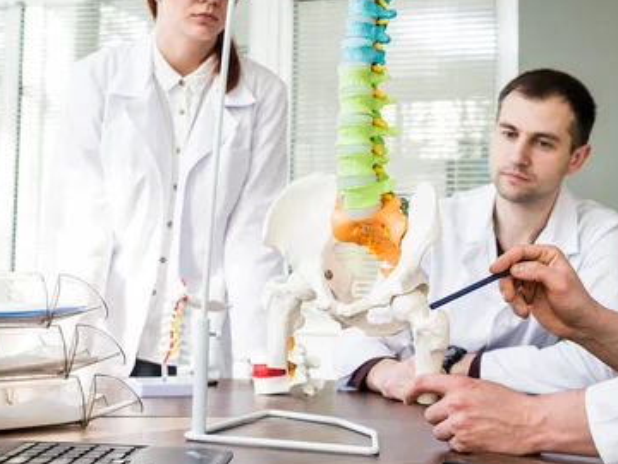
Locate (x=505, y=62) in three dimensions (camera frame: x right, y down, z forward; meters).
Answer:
(0.83, -0.71, 3.51)

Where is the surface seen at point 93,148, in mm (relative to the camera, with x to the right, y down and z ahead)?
(-513, -200, 2085)

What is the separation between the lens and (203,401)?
98 centimetres

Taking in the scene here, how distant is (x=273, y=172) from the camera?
2.05 metres

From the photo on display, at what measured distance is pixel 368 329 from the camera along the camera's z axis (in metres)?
1.17

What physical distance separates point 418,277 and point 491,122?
103 inches

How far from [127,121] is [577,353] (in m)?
1.20

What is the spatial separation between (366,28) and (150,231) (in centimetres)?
110

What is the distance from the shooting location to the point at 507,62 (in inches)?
138

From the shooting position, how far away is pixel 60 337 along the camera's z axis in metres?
1.13

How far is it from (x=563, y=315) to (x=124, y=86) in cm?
128

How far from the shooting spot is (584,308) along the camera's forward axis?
121 centimetres

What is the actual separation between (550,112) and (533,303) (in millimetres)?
944

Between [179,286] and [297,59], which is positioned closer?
[179,286]

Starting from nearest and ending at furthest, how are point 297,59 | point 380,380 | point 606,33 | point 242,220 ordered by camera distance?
point 380,380, point 242,220, point 606,33, point 297,59

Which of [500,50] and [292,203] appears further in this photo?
[500,50]

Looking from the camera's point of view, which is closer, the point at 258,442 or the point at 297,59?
the point at 258,442

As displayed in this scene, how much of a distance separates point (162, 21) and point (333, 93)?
6.12 feet

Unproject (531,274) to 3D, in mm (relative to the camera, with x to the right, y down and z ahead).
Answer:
(301, 57, 1136)

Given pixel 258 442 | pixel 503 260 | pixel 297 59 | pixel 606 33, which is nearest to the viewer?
pixel 258 442

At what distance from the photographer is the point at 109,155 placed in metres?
2.08

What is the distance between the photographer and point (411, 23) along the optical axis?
147 inches

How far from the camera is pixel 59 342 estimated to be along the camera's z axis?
113 cm
